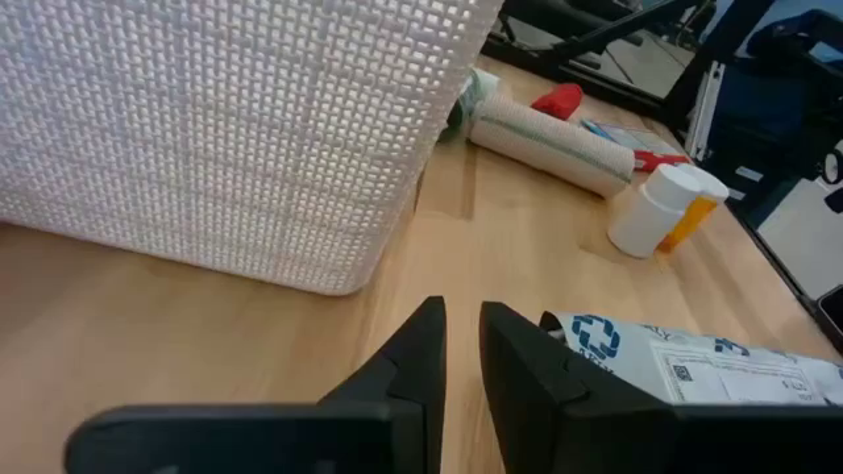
Query: If the white cap seen at (672, 186) drifted to the left in the image and the bandage roll didn't move, would the two get closer horizontally?
A: no
B: yes
Result: B
Query: If you pull the white cap seen at (672, 186) toward the centre of the photo, on which side of it are you, left or right?
A: left
B: right
Result: A
Query: Which way, left or right, should you tell someone standing behind the camera and facing the same way to turn so the small white bottle seen at (642, 224) is straight ahead?
A: right
B: left
Result: A
Query: In pixel coordinates with the origin at the top-left and y increasing downward, which has the larger y value: the bandage roll or the small white bottle seen at (642, 224)?
A: the bandage roll
B: the small white bottle
Result: B
Query: A caption banner slides in from one edge of the photo. From which edge, top or bottom, must it come to cover the bandage roll before the small white bottle seen at (642, 224)?
A: bottom
B: top
Result: B
